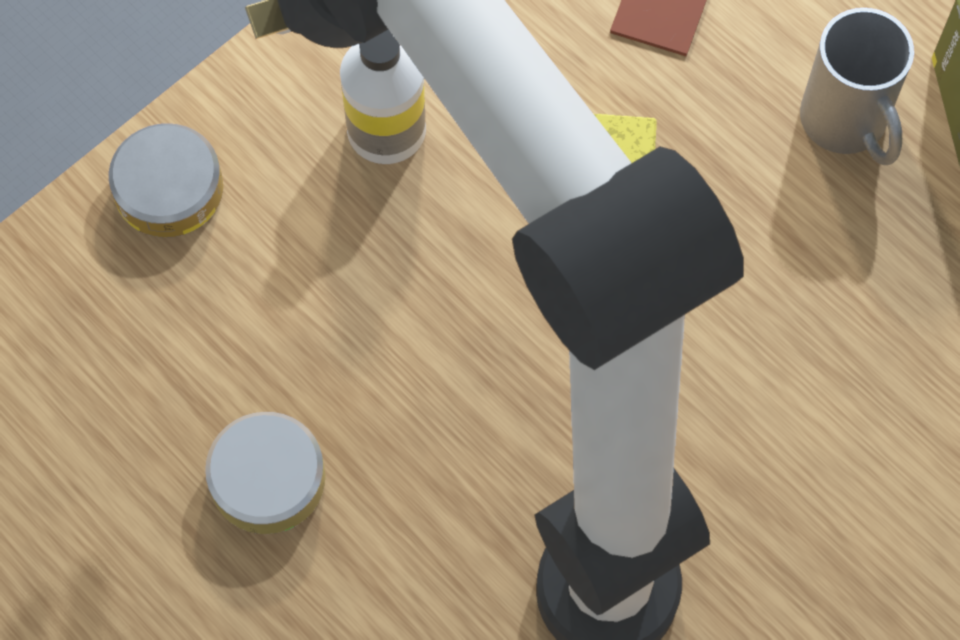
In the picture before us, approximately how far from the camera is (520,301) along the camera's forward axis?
1577 millimetres

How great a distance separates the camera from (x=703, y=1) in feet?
5.481

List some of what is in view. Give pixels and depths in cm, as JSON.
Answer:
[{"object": "mug", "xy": [851, 106], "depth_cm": 155.5}, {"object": "can", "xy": [265, 472], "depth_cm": 148.8}]

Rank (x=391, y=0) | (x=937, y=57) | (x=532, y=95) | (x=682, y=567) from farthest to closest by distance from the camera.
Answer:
(x=937, y=57)
(x=682, y=567)
(x=391, y=0)
(x=532, y=95)

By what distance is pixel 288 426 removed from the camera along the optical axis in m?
1.501

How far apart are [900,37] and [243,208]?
51.8 cm

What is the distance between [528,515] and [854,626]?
24.7cm

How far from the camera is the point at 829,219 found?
1.604 metres

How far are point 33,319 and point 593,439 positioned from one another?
58.1 cm

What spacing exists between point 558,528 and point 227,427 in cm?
31.0

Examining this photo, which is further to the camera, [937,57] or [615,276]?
[937,57]

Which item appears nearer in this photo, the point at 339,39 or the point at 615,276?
the point at 615,276

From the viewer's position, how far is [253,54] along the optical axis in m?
1.657

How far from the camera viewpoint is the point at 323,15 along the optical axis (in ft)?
4.029

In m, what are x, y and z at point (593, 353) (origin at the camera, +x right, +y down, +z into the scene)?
(0.055, 0.016, 0.999)

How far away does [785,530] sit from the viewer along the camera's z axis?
59.41 inches

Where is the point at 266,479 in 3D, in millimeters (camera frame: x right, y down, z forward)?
(-154, 115, 1486)

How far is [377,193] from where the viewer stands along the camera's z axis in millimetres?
1611
